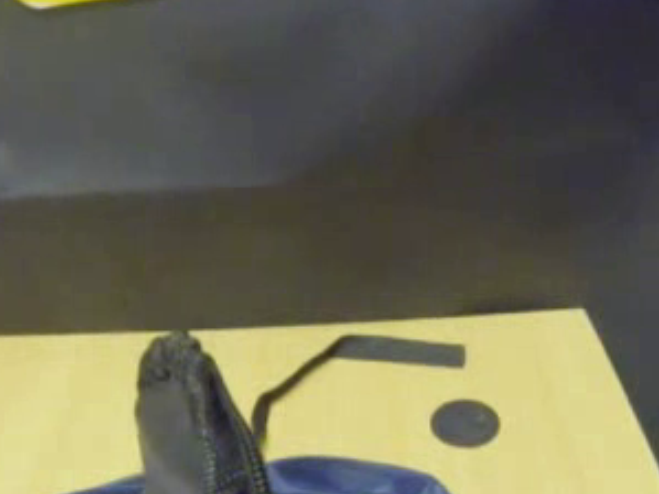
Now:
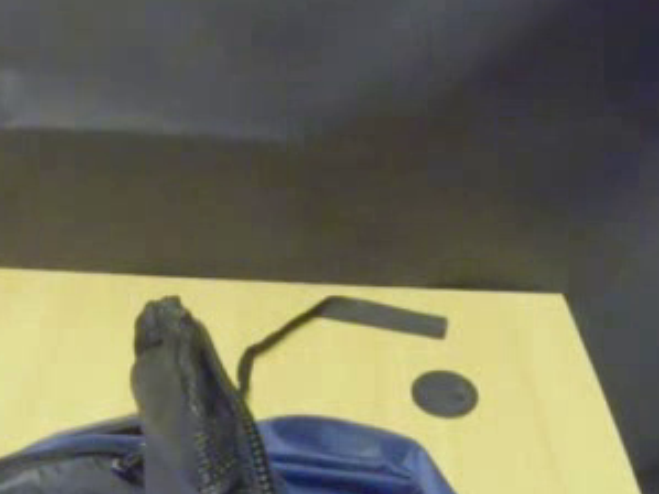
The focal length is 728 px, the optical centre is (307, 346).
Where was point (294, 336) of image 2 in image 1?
[309, 378]
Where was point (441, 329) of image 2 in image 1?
[460, 357]
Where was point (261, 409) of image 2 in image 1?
[274, 451]
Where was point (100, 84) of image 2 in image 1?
[88, 146]
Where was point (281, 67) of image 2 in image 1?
[259, 110]
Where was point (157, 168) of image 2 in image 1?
[156, 222]
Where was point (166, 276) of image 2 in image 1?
[183, 328]
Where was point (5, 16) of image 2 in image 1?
out of view
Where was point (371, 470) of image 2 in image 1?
out of view
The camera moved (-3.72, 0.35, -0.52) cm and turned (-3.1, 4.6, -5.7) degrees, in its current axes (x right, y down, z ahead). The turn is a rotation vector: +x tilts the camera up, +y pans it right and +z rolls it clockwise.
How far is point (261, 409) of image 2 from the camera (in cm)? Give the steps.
Same point in image 1: (274, 451)
Lens distortion: too large to triangulate
Depth ≈ 58.7 cm
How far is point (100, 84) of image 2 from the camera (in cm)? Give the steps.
Same point in image 1: (88, 146)
Lens distortion: too large to triangulate
Depth ≈ 55.1 cm
